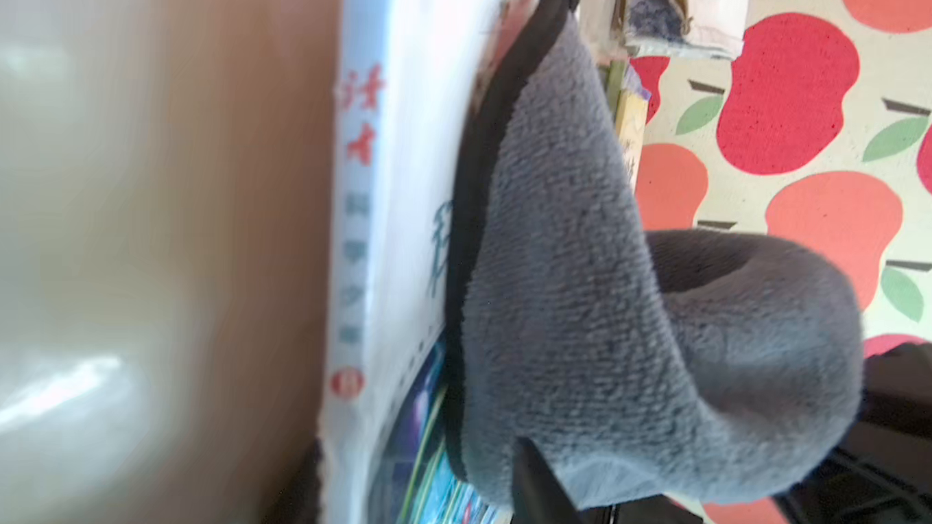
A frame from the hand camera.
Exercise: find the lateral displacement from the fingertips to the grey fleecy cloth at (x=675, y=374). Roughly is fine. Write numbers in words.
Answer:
right: two inches
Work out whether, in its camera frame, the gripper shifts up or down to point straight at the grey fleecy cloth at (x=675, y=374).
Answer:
up
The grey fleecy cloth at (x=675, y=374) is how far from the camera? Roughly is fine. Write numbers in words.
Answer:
four inches
